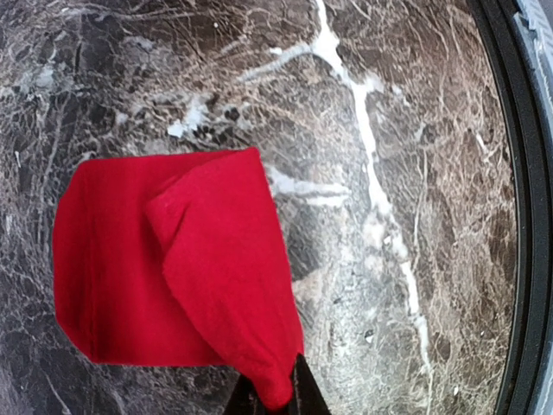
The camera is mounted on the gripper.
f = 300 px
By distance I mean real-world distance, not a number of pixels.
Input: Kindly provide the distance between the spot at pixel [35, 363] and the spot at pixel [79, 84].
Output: 12.7 cm
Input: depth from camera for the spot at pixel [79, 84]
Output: 10.5 cm
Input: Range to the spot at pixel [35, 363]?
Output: 9.3 cm
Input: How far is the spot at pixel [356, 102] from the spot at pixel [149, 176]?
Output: 8.9 cm
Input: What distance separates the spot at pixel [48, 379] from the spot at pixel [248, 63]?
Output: 16.7 cm
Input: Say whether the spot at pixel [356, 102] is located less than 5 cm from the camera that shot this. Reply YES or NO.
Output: NO
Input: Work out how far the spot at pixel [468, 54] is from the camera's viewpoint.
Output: 13.2 cm
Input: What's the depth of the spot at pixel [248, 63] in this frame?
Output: 11.4 cm
